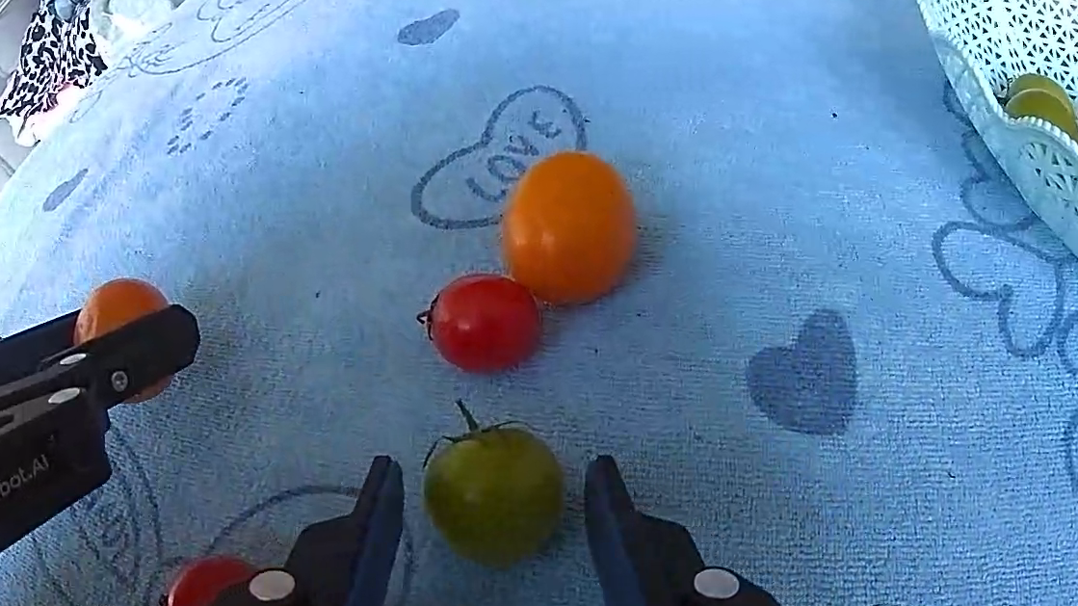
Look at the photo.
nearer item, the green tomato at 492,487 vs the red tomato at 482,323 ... the green tomato
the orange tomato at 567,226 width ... 3.5 centimetres
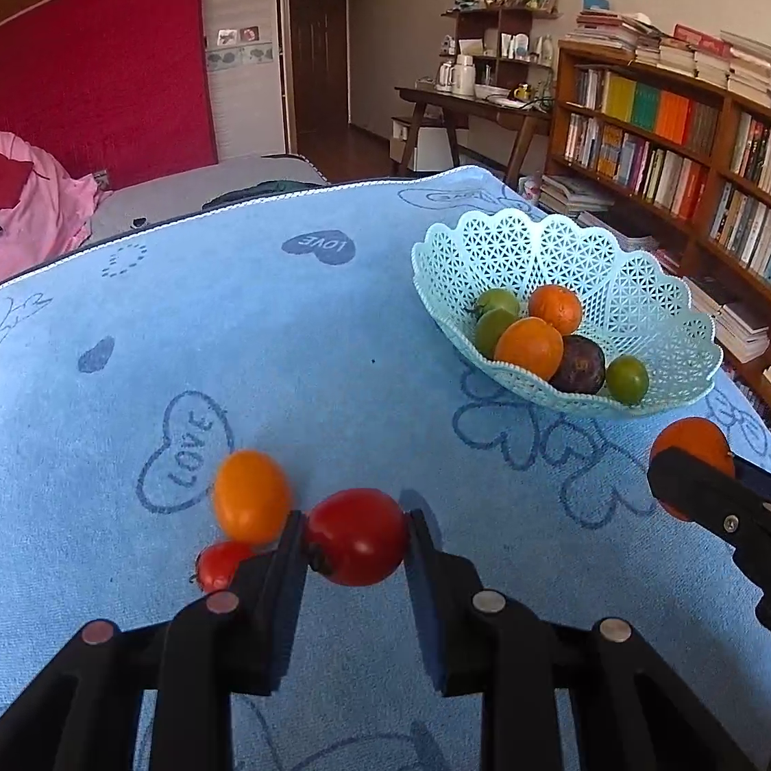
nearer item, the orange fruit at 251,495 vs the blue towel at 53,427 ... the orange fruit
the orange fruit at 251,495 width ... 3.5 centimetres
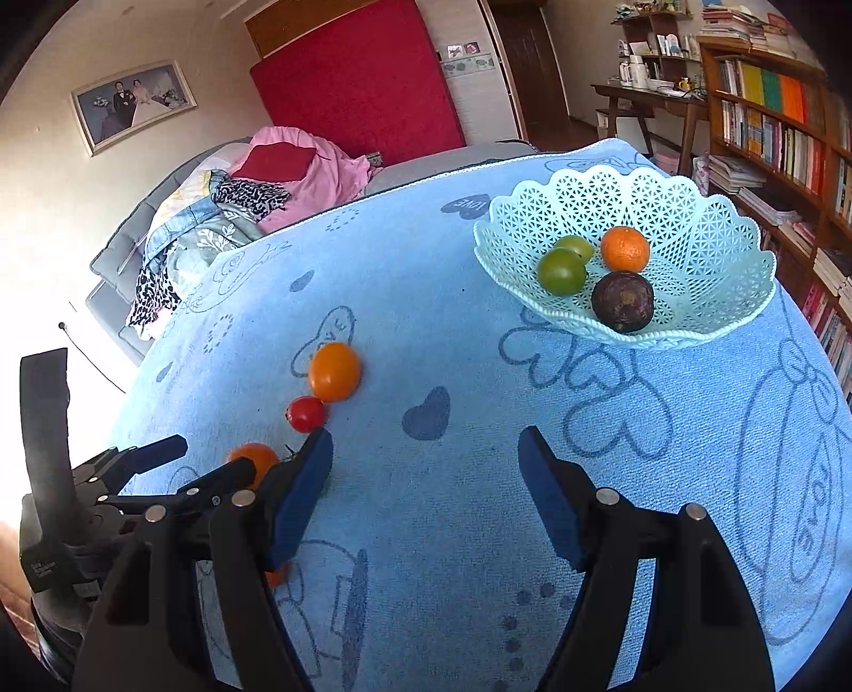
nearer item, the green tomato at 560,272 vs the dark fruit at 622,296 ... the dark fruit
